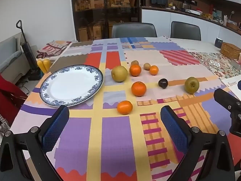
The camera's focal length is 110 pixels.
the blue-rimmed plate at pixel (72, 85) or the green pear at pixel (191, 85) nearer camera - the green pear
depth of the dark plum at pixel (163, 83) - 296 mm
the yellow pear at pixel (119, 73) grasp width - 50 mm
